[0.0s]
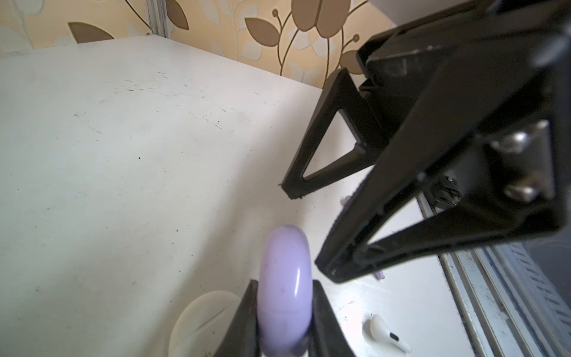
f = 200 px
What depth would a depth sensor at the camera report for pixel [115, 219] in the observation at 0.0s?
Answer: 17.2 cm
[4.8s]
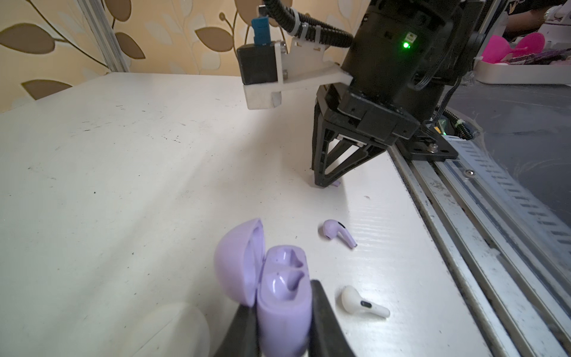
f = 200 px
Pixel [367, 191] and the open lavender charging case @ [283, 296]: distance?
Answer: 18.1 cm
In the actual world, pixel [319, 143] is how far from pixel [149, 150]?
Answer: 24.4 cm
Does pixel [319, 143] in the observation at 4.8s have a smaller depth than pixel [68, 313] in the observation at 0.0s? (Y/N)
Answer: N
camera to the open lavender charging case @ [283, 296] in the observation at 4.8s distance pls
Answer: 7.7 cm
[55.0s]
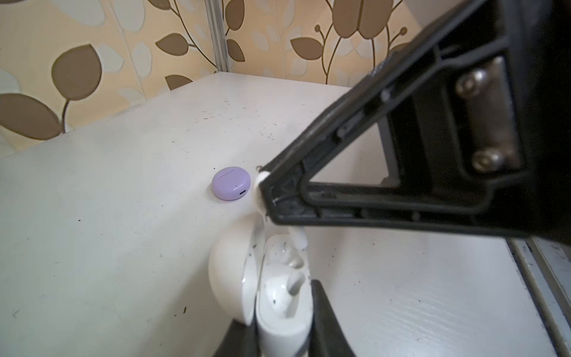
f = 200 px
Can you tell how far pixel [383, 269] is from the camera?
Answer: 18.7 cm
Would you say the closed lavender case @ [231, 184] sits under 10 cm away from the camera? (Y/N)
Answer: N
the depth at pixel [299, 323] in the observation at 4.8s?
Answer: 7.0 cm
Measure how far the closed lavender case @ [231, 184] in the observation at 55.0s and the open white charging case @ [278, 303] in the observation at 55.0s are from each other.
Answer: 19.3 cm
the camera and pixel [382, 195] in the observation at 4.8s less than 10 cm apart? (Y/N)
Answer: N
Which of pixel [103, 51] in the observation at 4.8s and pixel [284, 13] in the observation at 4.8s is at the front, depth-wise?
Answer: pixel [284, 13] in the observation at 4.8s
